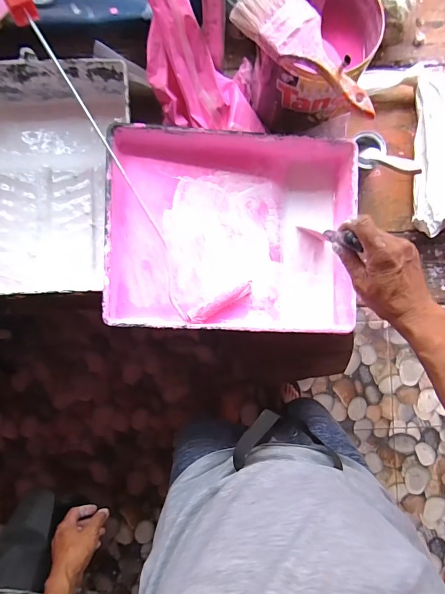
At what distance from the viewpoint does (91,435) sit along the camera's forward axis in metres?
1.294

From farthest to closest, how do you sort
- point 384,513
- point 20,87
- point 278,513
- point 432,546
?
point 432,546
point 20,87
point 384,513
point 278,513

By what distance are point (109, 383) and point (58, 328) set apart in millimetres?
284

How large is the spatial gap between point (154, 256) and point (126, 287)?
2.34 inches

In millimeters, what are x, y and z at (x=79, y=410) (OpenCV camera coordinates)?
(-551, 447, 1307)

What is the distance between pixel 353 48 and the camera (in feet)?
1.767

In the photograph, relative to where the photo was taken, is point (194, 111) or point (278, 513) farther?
point (194, 111)

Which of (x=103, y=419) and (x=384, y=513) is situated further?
(x=103, y=419)

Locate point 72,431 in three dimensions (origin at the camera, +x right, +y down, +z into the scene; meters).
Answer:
(-0.576, 0.527, 1.296)

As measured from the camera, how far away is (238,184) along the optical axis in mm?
565

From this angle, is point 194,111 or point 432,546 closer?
point 194,111

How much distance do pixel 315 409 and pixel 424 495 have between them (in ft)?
3.169

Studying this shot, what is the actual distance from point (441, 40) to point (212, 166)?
0.460 m

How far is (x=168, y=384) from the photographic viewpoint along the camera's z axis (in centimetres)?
127.2

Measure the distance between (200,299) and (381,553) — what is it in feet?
1.214

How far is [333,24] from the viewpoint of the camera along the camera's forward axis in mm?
537

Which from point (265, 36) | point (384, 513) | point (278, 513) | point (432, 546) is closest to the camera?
point (278, 513)

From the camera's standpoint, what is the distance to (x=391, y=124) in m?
0.642

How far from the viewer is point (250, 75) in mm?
621

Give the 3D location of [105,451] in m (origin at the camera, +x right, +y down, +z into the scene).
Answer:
(-0.446, 0.598, 1.278)

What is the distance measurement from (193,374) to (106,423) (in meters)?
0.390

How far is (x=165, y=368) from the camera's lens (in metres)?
1.275

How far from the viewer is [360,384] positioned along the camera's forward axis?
1.304m
